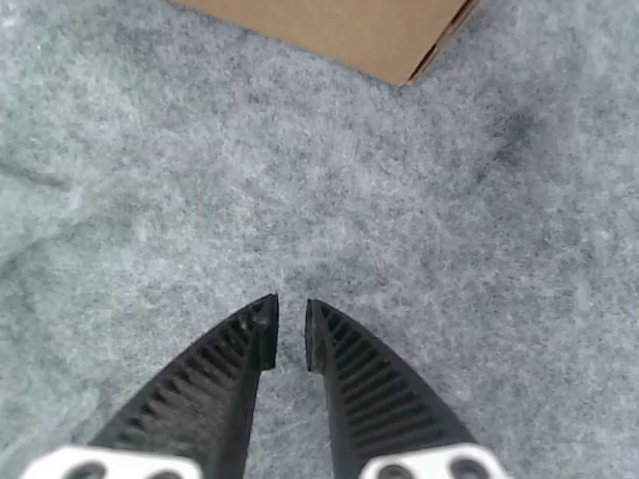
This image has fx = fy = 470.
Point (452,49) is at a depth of 15.3 cm.
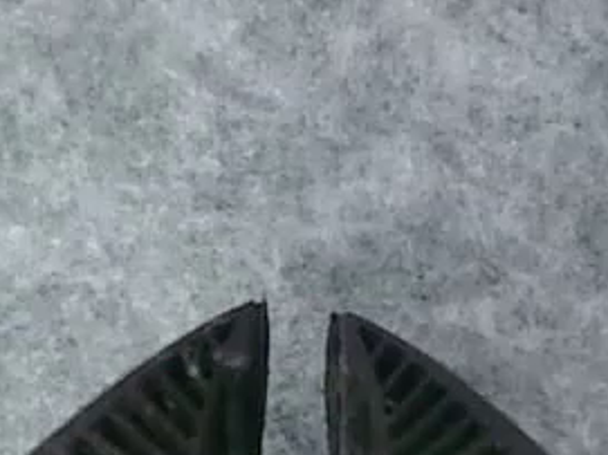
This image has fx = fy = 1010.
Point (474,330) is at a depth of 14.5 cm.
